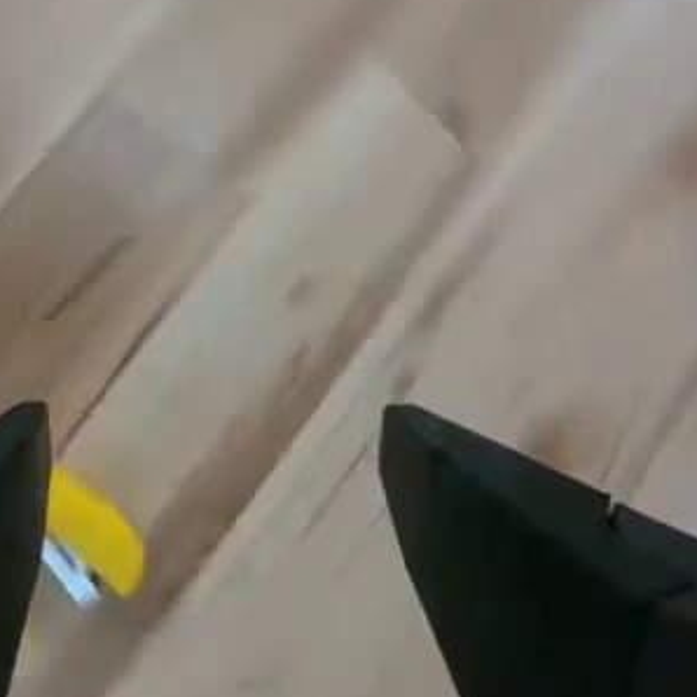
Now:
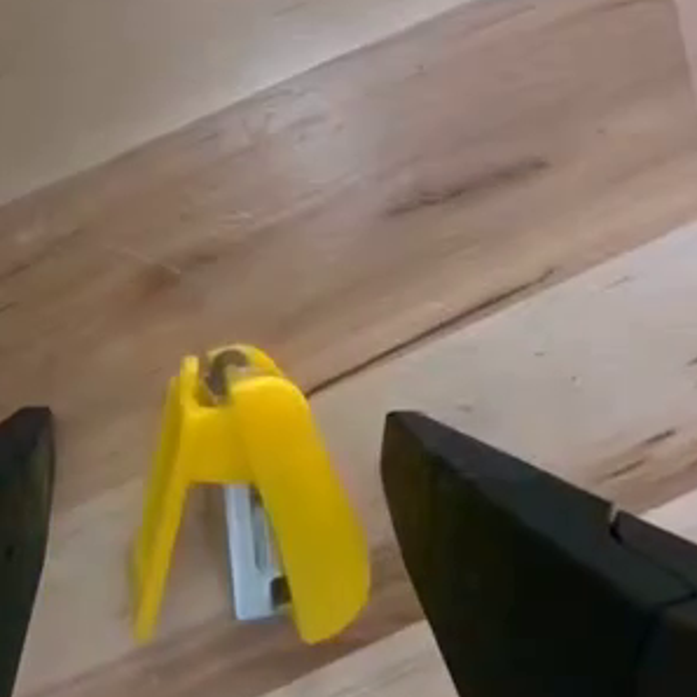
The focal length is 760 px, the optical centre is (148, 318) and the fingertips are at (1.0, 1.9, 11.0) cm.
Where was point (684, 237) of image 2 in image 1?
[224, 247]
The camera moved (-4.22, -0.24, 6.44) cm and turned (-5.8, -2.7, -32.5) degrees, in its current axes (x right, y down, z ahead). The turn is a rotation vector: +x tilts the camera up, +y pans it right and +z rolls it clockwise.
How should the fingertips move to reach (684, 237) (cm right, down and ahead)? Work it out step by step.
In image 1: (224, 247)
Lens distortion: small
Without the rotation = (224, 247) rotated by (5.8, 2.7, 32.5) degrees = (308, 235)
Shift in x = 308 - 684 = -376 px
Pixels from centre = 308 - 148 = 160 px
Depth = (focal length · move right - pixels from centre · move ahead) / shift = (760 · (-4.22) - 160 · 6.44) / (-376) = (-3207.2 - 1030.4) / (-376) = -4237.6 / (-376) = 11.3 cm
Right of the camera = (x - centre x) · depth / focal length = (684 - 148) · 11.3 / 760 = 8.0 cm
Down from the camera = (y - centre y) · depth / focal length = (237 - 318) · 11.3 / 760 = -1.2 cm
From the fingertips = (right, down, depth) - fingertips = (8.0, -1.2, 11.3) - (1.0, 1.9, 11.0) = (7.0, -3.1, 0.3) cm
Is that point where the fingertips would close? no
